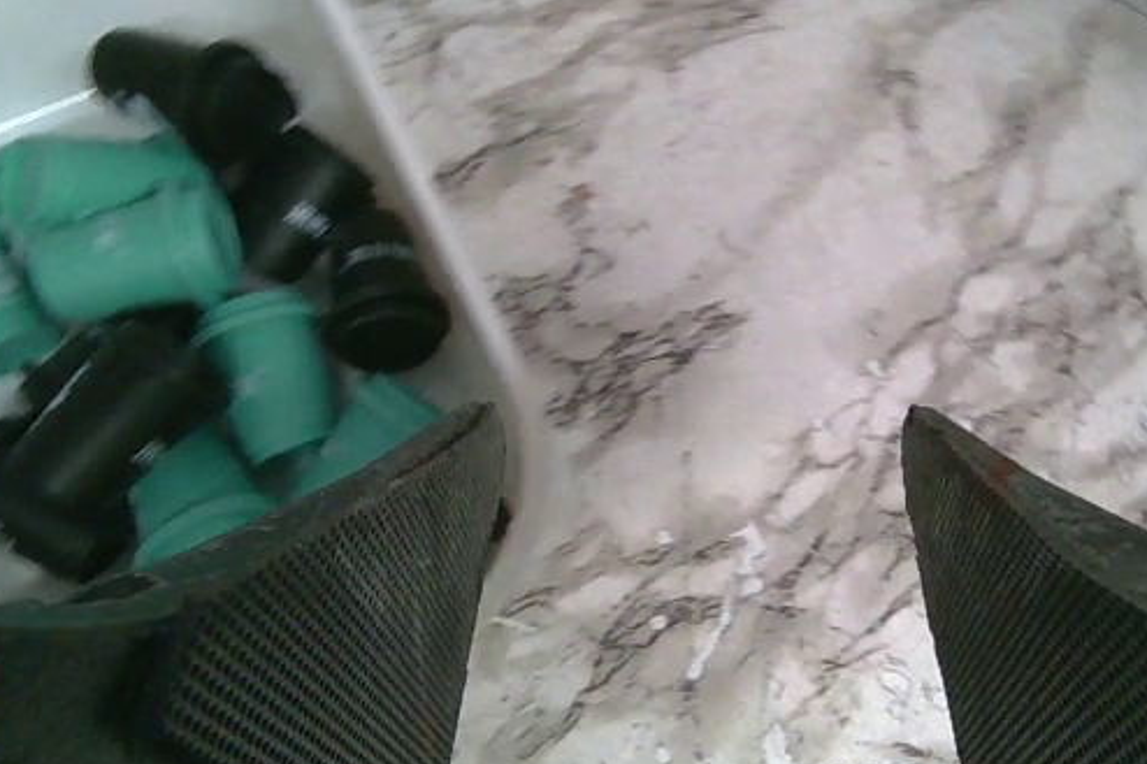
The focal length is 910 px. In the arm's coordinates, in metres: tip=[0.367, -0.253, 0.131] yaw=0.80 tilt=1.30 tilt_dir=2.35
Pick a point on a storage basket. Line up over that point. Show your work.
Storage basket: at (61, 10)
Where the gripper would land: (654, 555)
Offset right in the image ~ -0.189 m
Offset up in the image ~ 0.156 m
Image right, in the arm's axes = (cos(yaw), sin(yaw)) = (cos(0.80), sin(0.80)) = (0.697, 0.717)
Image up, in the arm's axes = (-sin(yaw), cos(yaw)) = (-0.717, 0.697)
Move = offset right * image right + offset up * image up = -0.189 * (0.697, 0.717) + 0.156 * (-0.717, 0.697) = (-0.244, -0.027) m
Target = tip + move = (0.367, -0.253) + (-0.244, -0.027) = (0.123, -0.280) m
Length of the move = sqrt((-0.244)**2 + (-0.027)**2) = 0.245 m
Lined up before moving (within 0.02 m)? 0.245 >= 0.02, so no
